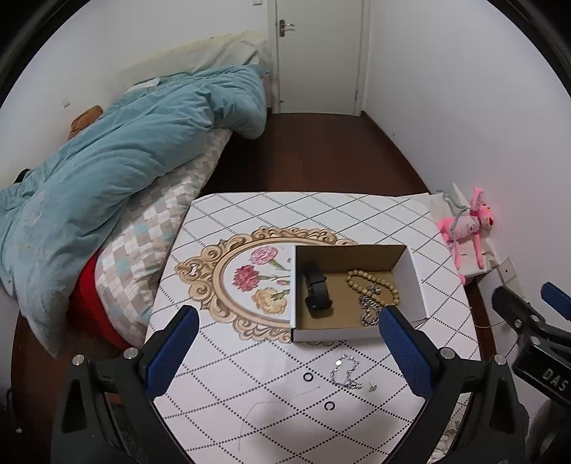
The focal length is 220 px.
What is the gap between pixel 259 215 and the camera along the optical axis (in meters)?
0.438

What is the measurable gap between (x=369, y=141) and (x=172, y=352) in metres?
1.920

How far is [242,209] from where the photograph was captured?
0.448m

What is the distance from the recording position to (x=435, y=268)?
1.146 ft

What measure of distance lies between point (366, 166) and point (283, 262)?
125.6 cm

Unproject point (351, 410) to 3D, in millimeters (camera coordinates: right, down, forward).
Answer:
(85, 223, 218)

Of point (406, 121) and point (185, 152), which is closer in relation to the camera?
point (185, 152)

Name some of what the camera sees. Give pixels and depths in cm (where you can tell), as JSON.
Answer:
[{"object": "wooden bead bracelet", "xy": [373, 280]}, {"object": "small earring", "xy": [372, 387], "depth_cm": 23.7}, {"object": "open cardboard box", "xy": [416, 282], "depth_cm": 26.5}, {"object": "black watch", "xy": [316, 294], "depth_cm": 28.0}, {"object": "blue duvet", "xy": [118, 161], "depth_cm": 32.7}, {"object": "pink plush toy", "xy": [467, 225], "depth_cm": 64.1}]

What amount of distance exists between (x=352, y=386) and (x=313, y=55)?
2299 millimetres

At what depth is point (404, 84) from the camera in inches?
41.52

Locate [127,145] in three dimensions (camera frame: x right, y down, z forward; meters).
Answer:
(-0.348, -0.211, 0.345)

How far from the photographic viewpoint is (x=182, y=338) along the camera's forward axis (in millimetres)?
87

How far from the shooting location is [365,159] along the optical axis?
1.422 m

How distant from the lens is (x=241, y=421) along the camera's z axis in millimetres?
211

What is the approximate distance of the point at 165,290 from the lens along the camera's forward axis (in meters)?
0.331

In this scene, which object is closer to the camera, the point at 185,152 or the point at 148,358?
the point at 148,358

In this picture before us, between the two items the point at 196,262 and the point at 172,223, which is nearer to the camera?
the point at 196,262

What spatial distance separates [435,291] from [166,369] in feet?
1.326
